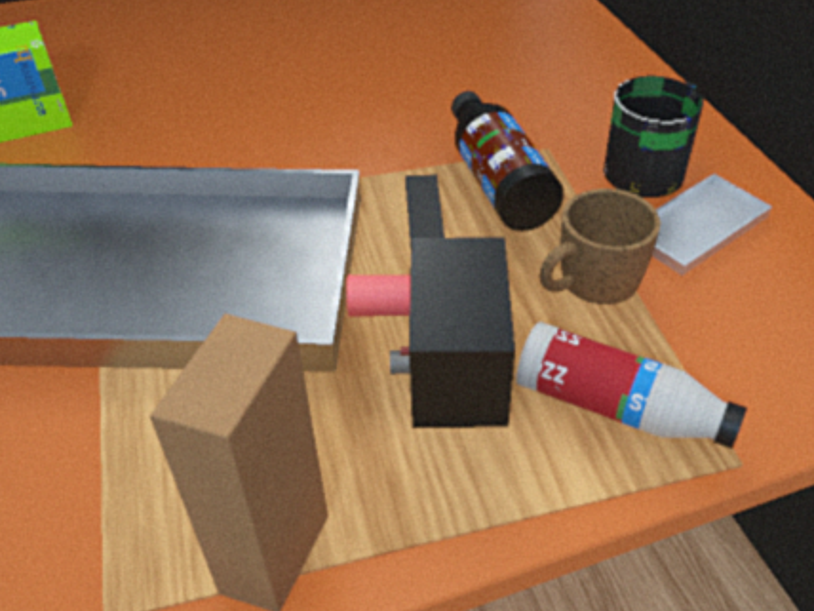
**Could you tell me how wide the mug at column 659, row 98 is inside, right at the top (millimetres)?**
approximately 74 millimeters

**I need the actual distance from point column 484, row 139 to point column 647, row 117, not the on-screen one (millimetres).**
approximately 171 millimeters

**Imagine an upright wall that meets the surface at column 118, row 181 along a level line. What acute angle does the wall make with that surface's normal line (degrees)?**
approximately 90 deg

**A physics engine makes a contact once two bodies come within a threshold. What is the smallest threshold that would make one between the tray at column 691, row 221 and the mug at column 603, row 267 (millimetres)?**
approximately 24 millimeters

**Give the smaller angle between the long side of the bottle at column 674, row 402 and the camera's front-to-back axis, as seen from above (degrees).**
approximately 60 deg

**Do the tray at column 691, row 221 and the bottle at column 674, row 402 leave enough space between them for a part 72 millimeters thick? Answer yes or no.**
yes

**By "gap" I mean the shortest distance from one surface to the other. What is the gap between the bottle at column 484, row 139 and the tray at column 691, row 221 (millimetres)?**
approximately 59 millimeters

